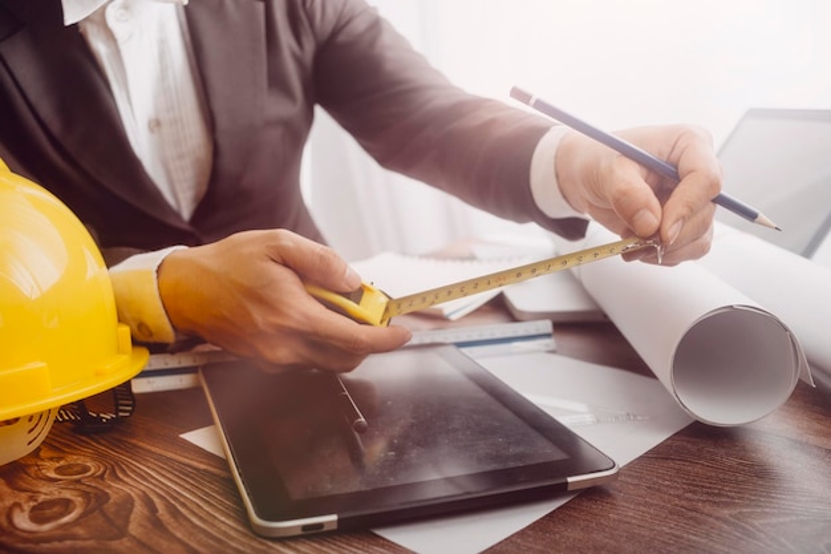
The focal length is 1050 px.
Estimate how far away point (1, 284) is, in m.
0.51
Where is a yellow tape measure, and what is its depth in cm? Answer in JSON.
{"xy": [420, 300], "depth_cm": 59.1}
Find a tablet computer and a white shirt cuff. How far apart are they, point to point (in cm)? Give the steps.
Tablet computer: pixel (396, 445), depth: about 54.0 cm
White shirt cuff: pixel (142, 296), depth: about 62.0 cm
Difference across the image: about 16.9 cm
Depth difference = 62.0 - 54.0 = 8.0 cm
Distance = sqrt(difference across the image^2 + depth difference^2) = sqrt(16.9^2 + 8.0^2) = 18.7 cm
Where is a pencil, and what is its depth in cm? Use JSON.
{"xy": [636, 153], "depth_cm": 62.3}
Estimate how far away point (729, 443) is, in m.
0.57
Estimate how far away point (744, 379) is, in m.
0.60
